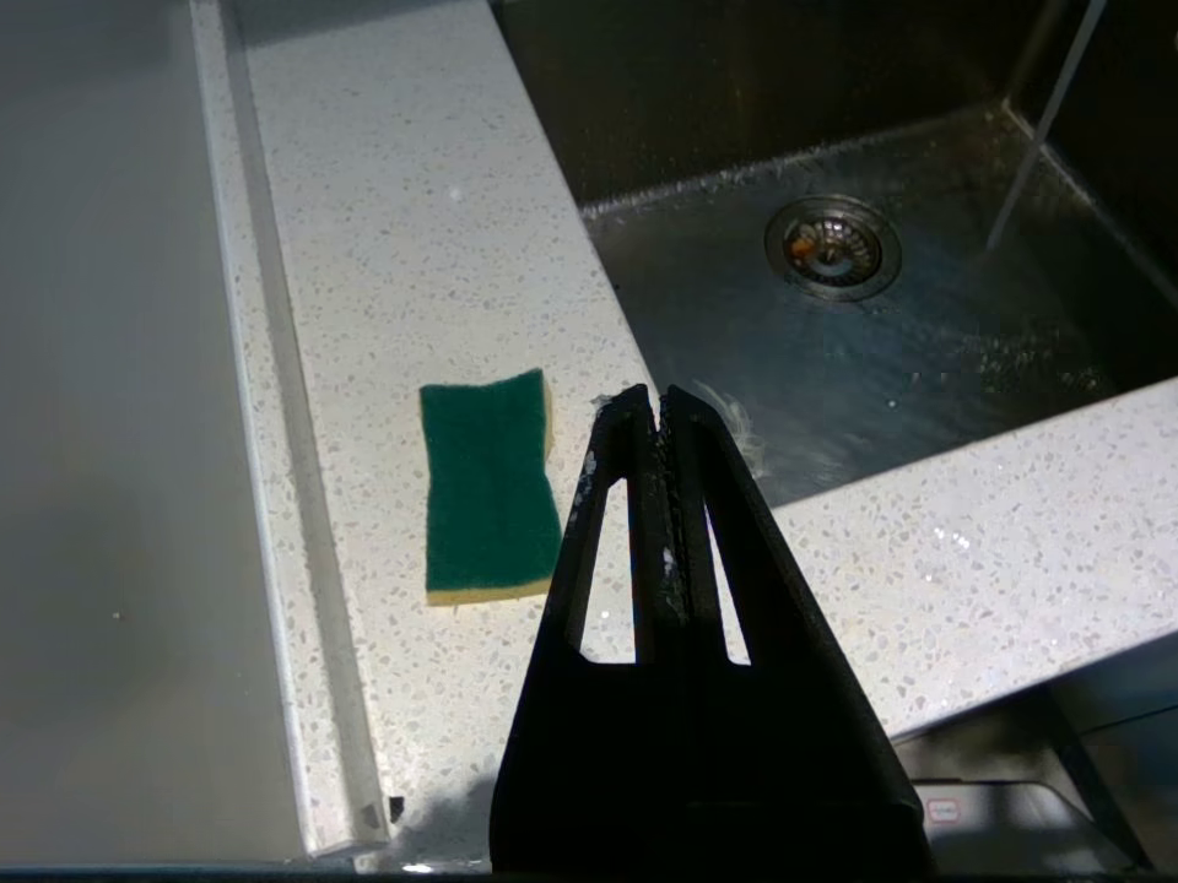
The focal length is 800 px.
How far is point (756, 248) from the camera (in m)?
0.704
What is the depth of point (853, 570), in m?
0.328
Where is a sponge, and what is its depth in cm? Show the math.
Position in the image: (486, 486)
Edge pixels: (427, 493), (548, 482)
Apparent span = sqrt((548 - 427)^2 + (493 - 482)^2) = 121 px
Actual span: about 5.3 cm
Depth = focal length * actual span / apparent span = 800 * 5.3 / 121 = 35.0 cm
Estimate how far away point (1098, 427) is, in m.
0.364
